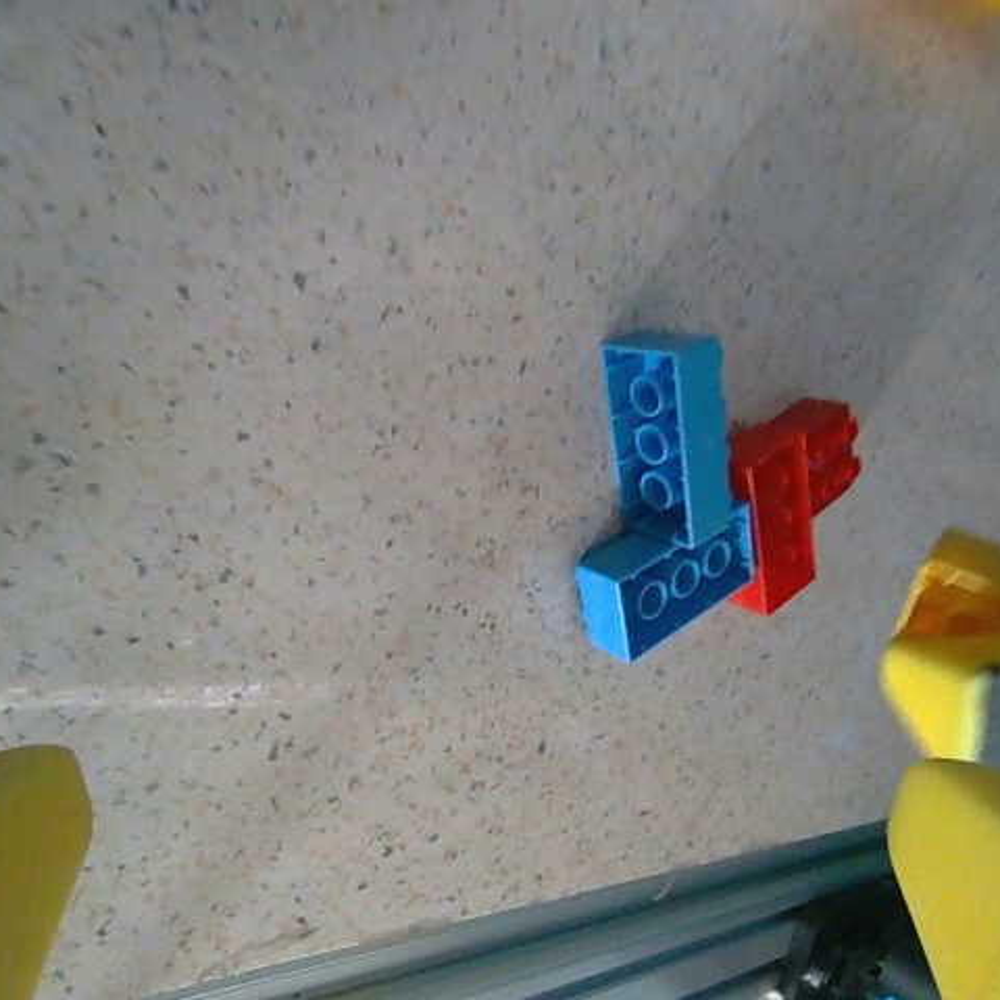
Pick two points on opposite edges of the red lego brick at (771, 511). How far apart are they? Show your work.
Physical size ≈ 6.9 cm
Edge pixels: (771, 423), (771, 611)
Apparent size = 611 − 423 = 188 px
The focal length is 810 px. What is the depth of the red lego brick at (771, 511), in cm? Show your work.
Depth = focal length × physical size / apparent size = 810 × 6.9 / 188 = 29.7 cm
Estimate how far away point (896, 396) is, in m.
0.365
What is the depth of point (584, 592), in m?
0.266
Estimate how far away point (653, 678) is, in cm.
30.9
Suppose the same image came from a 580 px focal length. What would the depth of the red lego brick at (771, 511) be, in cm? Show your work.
Depth = focal length × physical size / apparent size = 580 × 6.9 / 188 = 21.3 cm
